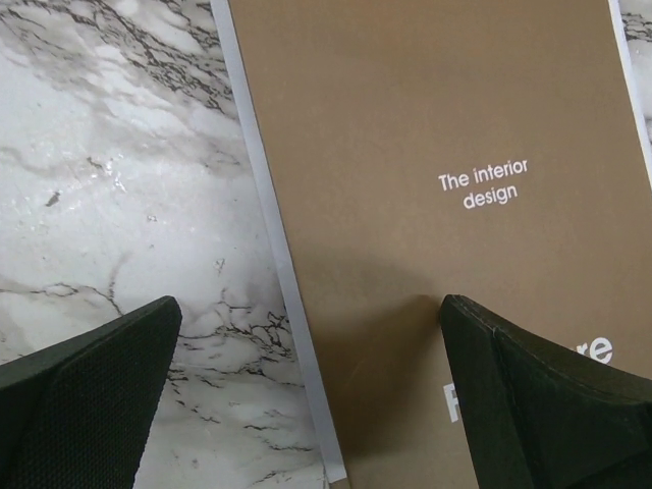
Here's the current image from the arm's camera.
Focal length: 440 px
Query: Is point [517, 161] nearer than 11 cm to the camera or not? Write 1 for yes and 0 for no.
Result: 0
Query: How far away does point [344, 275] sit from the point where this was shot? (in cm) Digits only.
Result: 14.7
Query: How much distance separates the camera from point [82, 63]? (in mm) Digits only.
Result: 166
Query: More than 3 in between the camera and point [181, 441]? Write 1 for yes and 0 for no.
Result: 1
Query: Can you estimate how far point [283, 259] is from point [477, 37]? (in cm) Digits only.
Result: 11.0
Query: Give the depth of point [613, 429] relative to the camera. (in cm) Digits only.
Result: 6.1
